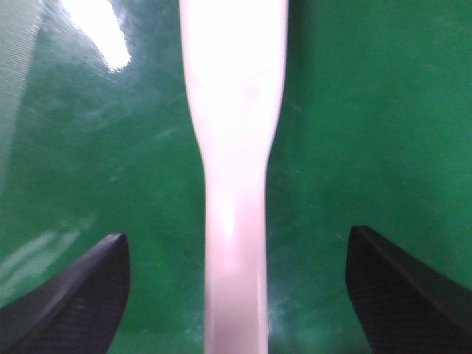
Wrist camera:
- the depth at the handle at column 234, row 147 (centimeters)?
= 14.2
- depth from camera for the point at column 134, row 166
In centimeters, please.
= 20.1
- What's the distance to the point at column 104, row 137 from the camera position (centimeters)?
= 19.6
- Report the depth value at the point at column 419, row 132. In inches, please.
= 8.2
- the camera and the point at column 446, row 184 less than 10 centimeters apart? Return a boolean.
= false
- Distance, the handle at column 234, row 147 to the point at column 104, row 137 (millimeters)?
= 89
